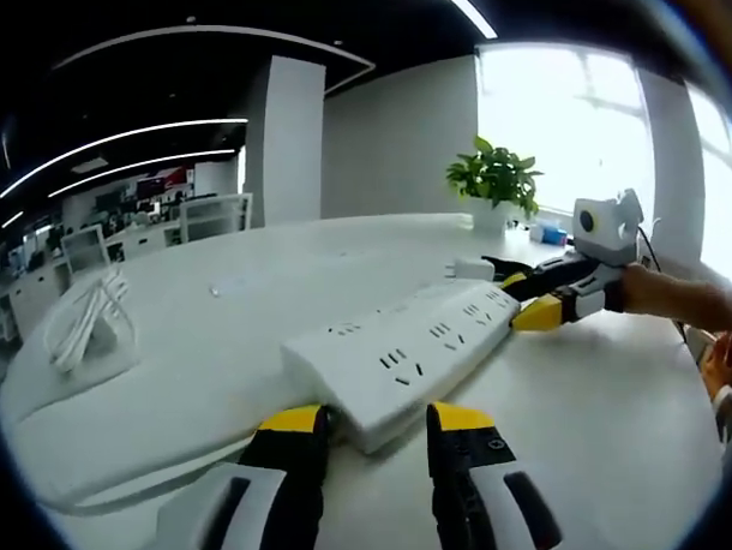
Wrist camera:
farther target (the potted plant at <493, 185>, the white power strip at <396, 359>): The potted plant
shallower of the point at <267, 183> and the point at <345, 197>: The point at <267, 183>
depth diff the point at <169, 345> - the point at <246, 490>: 0.131 m
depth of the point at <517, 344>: 0.190 m
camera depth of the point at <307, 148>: 2.528 m
